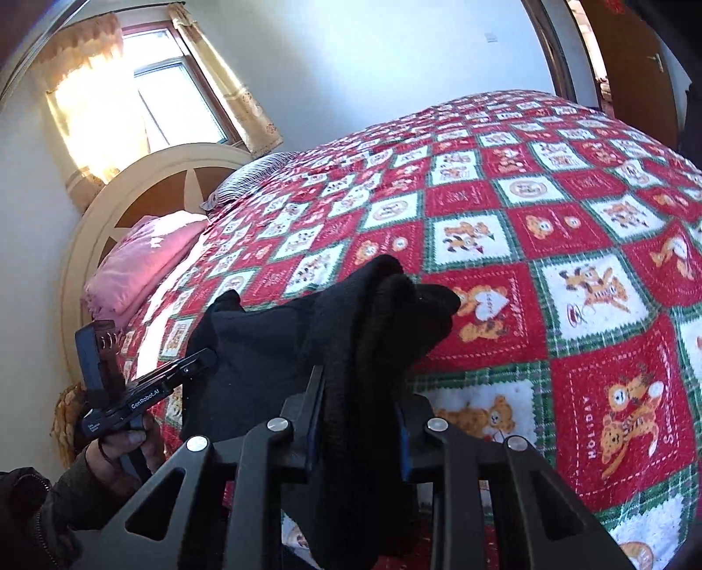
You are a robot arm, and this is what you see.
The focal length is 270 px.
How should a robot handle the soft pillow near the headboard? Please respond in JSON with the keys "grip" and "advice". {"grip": "gentle", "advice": "Grasp the pillow by an edge or corner and lift it slowly without pulling at the fabric."}
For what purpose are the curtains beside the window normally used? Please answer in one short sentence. Curtains are normally used to block light and provide privacy.
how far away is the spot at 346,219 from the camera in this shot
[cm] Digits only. 41.1
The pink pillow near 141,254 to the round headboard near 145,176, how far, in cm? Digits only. 67.4
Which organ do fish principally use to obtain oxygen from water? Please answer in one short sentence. Fish principally use their gills to obtain oxygen from water.
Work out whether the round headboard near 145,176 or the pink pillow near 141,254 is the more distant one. round headboard
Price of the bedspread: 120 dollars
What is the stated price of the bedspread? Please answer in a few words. 120 dollars
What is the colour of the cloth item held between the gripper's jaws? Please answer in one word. Black
